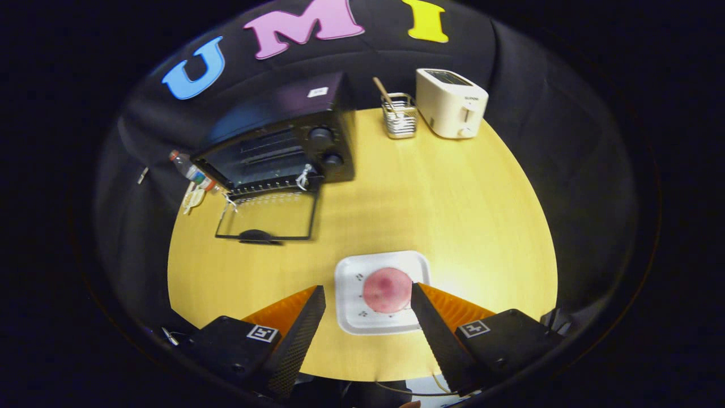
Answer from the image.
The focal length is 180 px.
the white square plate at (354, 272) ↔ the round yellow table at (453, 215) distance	8.5 in
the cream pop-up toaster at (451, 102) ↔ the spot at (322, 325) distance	22.4 in
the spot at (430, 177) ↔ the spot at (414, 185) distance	1.8 in
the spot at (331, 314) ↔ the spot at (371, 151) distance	16.8 in
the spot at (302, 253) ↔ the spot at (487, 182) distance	16.9 in
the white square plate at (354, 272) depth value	11.4 in
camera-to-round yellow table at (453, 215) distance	12.6 in
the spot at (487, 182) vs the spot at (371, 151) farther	The spot at (371, 151)
